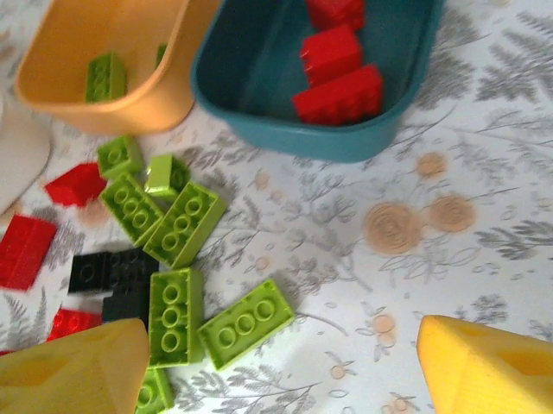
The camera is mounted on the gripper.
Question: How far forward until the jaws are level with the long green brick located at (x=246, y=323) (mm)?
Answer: 106 millimeters more.

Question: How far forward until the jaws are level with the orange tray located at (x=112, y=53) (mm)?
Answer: 310 millimeters more.

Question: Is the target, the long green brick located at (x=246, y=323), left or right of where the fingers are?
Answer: My answer: left.

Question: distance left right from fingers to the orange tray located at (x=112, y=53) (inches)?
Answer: Around 6.7 inches to the left.

